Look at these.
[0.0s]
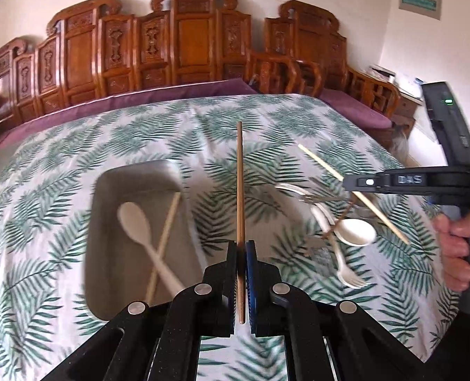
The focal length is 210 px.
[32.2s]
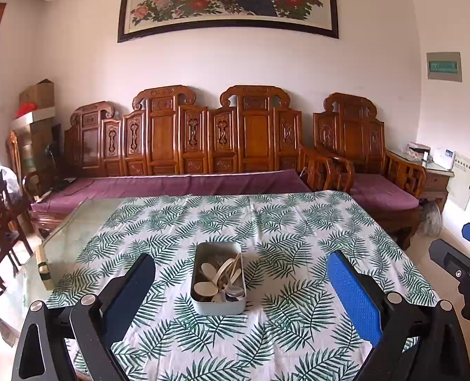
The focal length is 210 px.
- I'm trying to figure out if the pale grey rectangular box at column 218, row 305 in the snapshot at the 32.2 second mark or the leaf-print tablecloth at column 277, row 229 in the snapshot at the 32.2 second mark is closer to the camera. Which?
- the pale grey rectangular box
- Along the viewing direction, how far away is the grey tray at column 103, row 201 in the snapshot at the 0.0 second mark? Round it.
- 10in
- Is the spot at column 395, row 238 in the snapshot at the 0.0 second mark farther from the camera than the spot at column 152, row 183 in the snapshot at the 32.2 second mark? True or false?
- false
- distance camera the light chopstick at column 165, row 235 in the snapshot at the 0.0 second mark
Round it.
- 10in
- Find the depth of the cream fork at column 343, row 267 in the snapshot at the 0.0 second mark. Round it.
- 9in
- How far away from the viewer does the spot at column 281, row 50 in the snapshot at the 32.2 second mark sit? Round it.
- 53in
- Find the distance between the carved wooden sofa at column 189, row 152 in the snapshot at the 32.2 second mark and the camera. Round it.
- 61in
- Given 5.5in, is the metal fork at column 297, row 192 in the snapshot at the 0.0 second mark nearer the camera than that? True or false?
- false
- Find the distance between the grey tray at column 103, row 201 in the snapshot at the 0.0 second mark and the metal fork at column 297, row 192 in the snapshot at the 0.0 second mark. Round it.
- 11in
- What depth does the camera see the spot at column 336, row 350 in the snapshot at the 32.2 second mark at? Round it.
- 12in
